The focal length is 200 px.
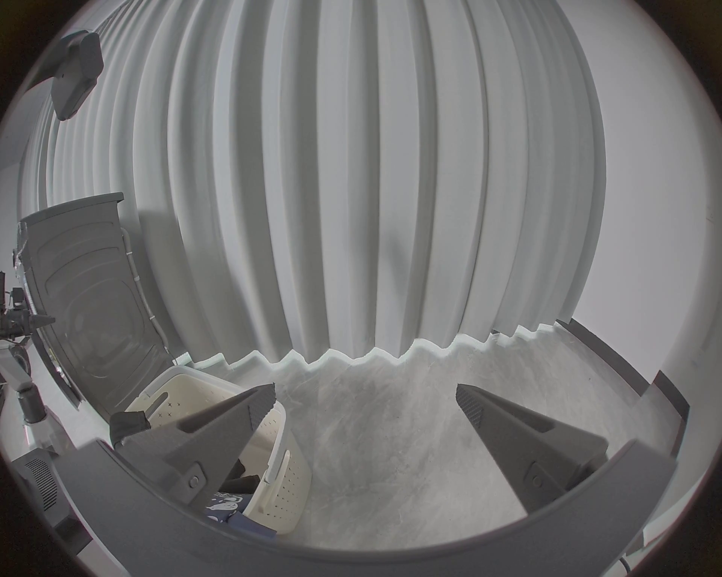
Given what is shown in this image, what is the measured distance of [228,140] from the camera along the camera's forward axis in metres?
0.441

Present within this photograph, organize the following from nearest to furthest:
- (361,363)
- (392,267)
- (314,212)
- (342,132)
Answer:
(342,132), (314,212), (392,267), (361,363)

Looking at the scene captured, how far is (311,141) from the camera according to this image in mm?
534

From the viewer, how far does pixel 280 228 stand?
60.9 cm

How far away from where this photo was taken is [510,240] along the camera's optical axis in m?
0.682

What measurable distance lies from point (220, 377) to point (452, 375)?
1.050 m

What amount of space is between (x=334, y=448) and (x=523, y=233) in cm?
111.0

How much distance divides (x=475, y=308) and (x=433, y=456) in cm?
65.7

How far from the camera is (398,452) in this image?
49.1 cm

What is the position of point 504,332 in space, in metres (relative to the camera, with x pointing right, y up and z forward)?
(0.787, -0.243, 0.917)

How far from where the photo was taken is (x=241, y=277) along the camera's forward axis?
2.209 ft

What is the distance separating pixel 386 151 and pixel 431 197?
222 millimetres

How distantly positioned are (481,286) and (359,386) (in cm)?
68.8

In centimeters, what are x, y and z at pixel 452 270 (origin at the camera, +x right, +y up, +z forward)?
(36.2, 7.0, 74.0)

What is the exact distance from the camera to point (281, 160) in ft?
1.640

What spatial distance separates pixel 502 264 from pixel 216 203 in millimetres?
1183

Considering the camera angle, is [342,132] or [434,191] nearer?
[342,132]

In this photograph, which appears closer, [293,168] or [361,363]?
[293,168]

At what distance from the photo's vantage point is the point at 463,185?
1.963 ft

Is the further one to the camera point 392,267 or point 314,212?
point 392,267

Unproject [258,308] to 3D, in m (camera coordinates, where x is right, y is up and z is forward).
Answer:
(-0.399, -0.081, 0.706)

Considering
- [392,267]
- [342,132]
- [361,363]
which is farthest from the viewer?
[361,363]

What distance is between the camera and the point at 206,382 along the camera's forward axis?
1.175ft
